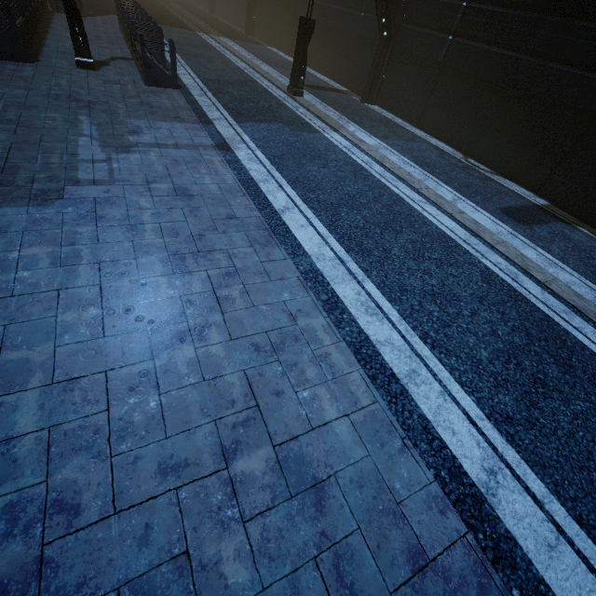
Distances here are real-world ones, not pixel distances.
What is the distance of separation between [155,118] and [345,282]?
701 cm

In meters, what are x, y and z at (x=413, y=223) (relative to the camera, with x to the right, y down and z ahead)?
(2.53, -1.64, 6.52)

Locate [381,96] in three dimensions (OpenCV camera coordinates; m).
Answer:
(4.13, -10.00, 14.78)

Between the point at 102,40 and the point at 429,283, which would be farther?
the point at 102,40

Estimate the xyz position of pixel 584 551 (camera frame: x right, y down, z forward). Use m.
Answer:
(2.52, 2.23, 2.62)

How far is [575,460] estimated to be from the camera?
10.6 feet

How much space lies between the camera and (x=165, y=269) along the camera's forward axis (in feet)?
13.1

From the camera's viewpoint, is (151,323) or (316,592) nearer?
(316,592)

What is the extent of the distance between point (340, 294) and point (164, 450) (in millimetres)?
2871

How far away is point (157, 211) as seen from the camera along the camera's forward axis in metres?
4.89

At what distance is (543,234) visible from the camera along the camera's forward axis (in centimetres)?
756

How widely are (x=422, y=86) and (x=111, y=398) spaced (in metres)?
15.8

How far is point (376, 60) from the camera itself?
13609mm

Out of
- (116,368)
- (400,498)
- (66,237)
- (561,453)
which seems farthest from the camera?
(66,237)

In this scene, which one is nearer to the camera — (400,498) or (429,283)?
(400,498)

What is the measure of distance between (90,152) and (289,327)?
550cm

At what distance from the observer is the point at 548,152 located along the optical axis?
938cm

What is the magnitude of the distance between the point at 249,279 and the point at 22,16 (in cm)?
1310

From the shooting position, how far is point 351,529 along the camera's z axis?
7.86 ft

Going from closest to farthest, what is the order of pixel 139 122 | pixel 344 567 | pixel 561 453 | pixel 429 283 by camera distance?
pixel 344 567 → pixel 561 453 → pixel 429 283 → pixel 139 122

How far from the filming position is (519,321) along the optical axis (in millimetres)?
4777

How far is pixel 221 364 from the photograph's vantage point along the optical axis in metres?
3.19

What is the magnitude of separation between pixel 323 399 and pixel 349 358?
660 millimetres
